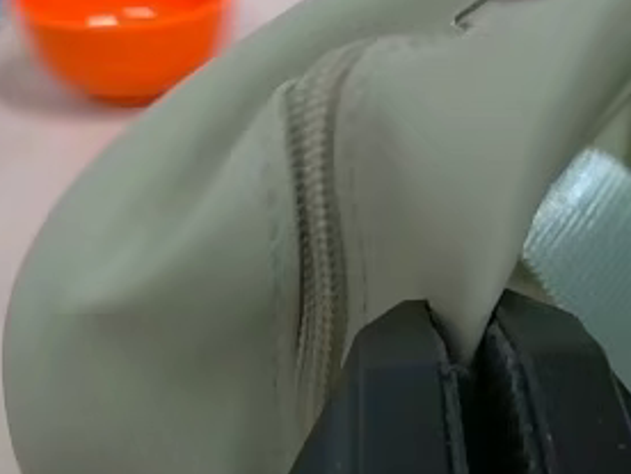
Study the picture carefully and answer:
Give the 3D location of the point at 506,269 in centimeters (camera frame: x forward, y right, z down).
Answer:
(9.1, 2.0, 0.3)

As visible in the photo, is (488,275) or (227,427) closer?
(488,275)

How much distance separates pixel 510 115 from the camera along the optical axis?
9.8 cm

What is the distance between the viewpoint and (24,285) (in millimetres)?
135

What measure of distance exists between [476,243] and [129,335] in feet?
0.174

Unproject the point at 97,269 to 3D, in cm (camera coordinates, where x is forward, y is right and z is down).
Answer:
(12.6, -3.0, 0.4)

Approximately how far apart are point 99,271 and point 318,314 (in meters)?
0.033

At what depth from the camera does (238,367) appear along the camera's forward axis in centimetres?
12.0

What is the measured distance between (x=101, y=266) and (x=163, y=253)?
1.2 centimetres

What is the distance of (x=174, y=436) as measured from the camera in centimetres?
12.6

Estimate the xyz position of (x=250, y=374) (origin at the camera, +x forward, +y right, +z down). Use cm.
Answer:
(12.0, -0.8, 1.8)

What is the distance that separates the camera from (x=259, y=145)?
116 mm

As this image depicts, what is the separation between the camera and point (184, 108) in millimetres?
138

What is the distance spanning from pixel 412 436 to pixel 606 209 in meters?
0.053

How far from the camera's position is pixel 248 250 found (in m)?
0.113

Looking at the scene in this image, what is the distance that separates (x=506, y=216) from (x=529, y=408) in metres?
0.028

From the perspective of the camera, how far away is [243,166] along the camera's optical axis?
11.6cm

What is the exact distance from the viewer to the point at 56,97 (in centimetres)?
46.6
